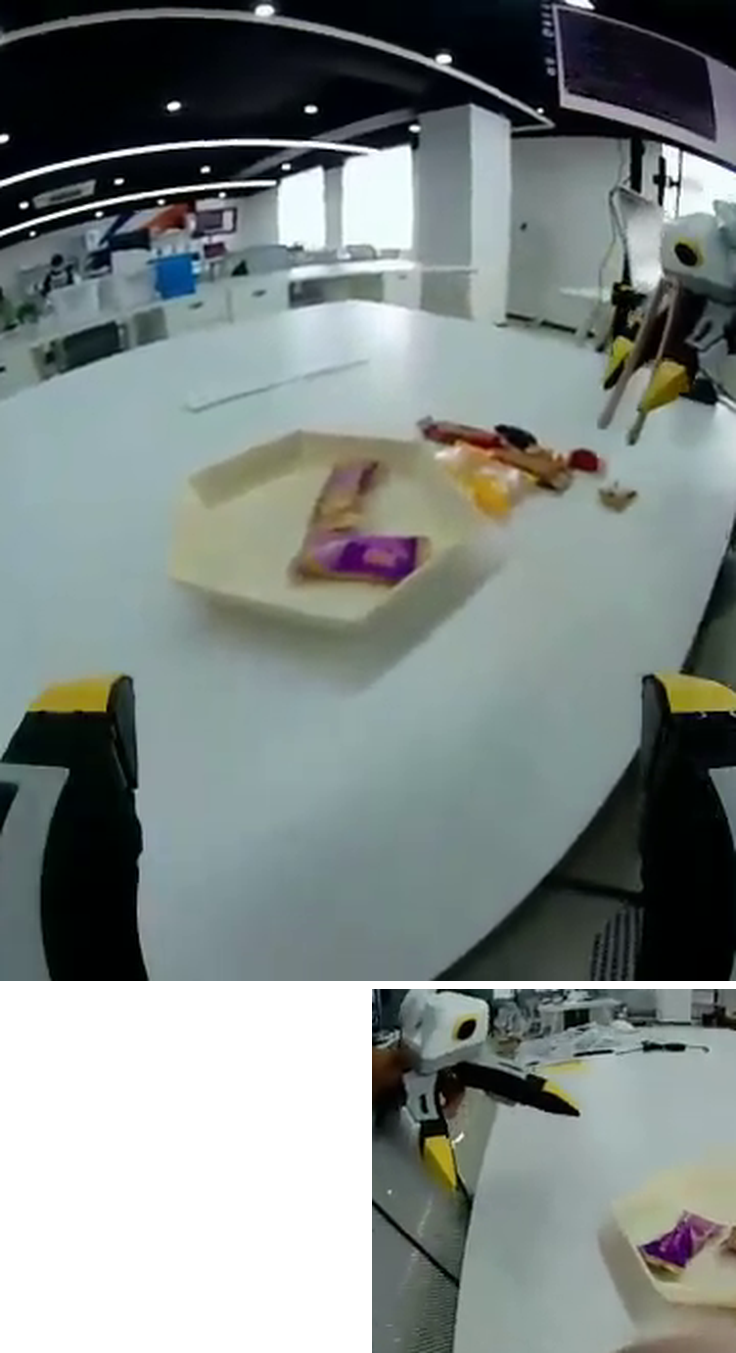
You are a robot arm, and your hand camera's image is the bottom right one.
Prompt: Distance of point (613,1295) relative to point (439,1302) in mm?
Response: Best guess: 160 mm.

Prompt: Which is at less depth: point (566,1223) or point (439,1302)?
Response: Closer: point (439,1302)

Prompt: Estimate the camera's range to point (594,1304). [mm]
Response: Approximately 290 mm.

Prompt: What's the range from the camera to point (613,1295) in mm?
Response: Approximately 295 mm.

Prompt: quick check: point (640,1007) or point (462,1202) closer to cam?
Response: That's point (462,1202).

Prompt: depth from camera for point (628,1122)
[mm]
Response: Somewhere near 632 mm.

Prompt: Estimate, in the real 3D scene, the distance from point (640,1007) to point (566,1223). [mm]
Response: Just about 6671 mm.

